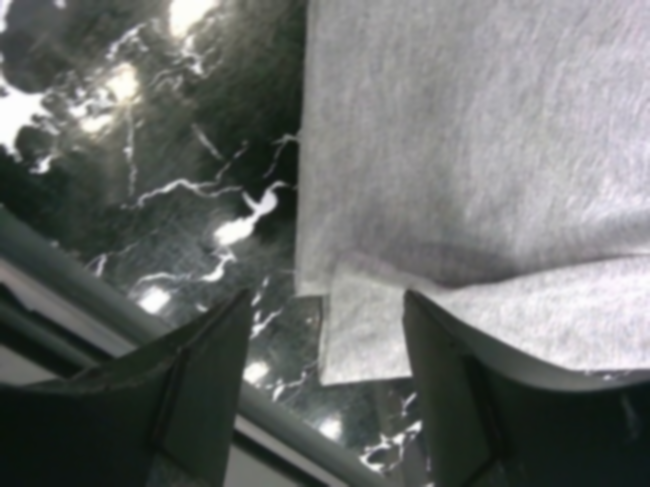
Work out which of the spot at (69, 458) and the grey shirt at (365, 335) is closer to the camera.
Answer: the spot at (69, 458)
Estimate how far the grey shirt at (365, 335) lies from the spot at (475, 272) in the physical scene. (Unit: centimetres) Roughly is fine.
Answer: roughly 6 cm
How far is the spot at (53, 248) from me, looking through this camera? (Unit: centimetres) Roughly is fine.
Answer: roughly 17 cm
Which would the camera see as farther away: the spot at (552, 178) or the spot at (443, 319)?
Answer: the spot at (552, 178)
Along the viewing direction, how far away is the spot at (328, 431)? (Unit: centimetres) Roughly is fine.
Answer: roughly 23 cm
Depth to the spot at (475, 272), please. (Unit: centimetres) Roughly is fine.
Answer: roughly 18 cm
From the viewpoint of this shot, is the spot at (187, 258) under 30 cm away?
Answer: yes
